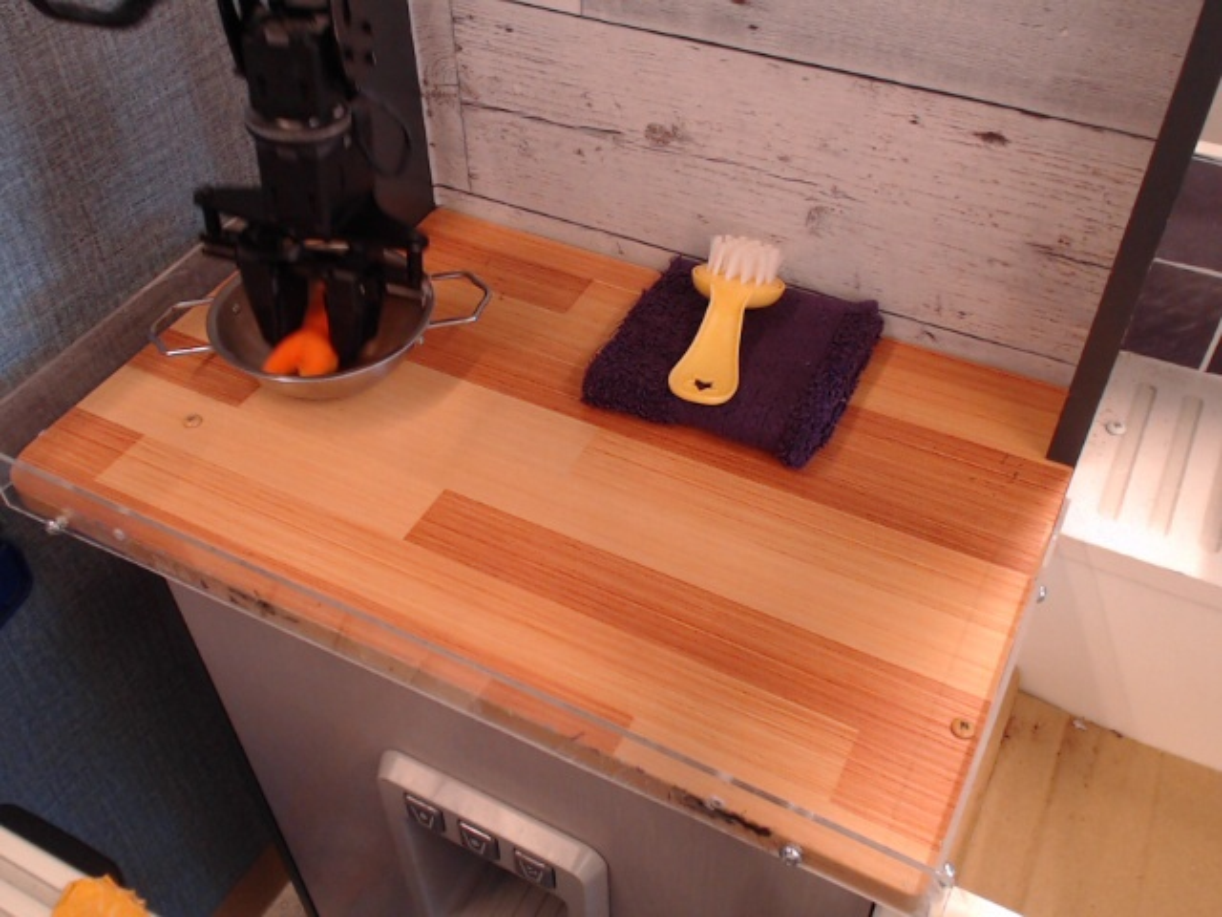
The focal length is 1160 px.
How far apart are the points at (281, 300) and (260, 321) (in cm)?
1.3
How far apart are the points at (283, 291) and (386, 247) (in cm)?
6.5
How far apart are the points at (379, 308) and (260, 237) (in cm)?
5.8
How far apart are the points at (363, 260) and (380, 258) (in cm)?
1.2
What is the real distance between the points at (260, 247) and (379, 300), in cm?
5.4
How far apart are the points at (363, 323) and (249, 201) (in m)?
0.067
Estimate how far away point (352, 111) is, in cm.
45.6
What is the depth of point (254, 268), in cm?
48.1
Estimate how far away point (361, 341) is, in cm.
49.6
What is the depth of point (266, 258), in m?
0.480
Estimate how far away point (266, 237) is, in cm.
48.3
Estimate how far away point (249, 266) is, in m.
0.481
